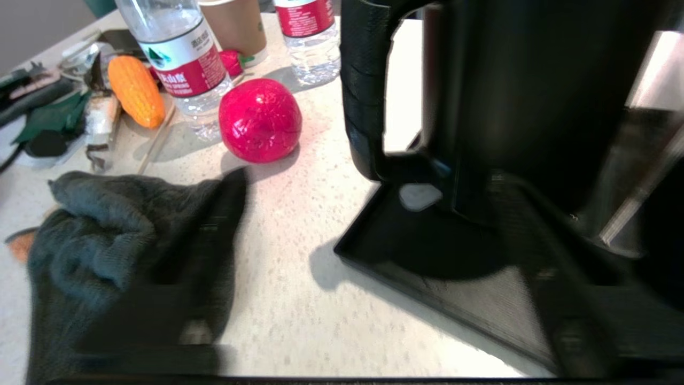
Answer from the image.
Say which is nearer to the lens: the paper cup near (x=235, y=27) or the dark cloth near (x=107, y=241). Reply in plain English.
Of the paper cup near (x=235, y=27) and the dark cloth near (x=107, y=241), the shallower in depth is the dark cloth.
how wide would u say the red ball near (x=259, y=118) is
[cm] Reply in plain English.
Edge to edge, the red ball near (x=259, y=118) spans 8 cm.
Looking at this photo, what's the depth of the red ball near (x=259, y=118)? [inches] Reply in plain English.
Measured from the camera, the red ball near (x=259, y=118) is 12 in away.
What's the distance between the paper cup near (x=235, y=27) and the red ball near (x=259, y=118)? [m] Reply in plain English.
The real-world distance between the paper cup near (x=235, y=27) and the red ball near (x=259, y=118) is approximately 0.23 m.
